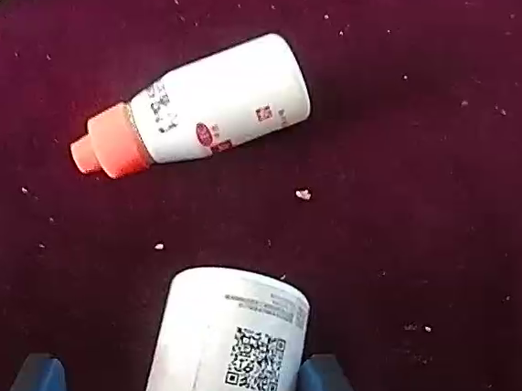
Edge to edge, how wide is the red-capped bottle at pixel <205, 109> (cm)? roughly 2.6 centimetres
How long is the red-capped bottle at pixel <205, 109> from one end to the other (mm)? I make the red-capped bottle at pixel <205, 109> about 69 millimetres.
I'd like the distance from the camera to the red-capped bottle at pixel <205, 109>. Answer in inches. 5.6 inches or so.
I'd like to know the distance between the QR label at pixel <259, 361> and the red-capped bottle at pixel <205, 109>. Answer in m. Straight line: 0.067 metres.
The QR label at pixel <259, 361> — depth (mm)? It's 108 millimetres away.
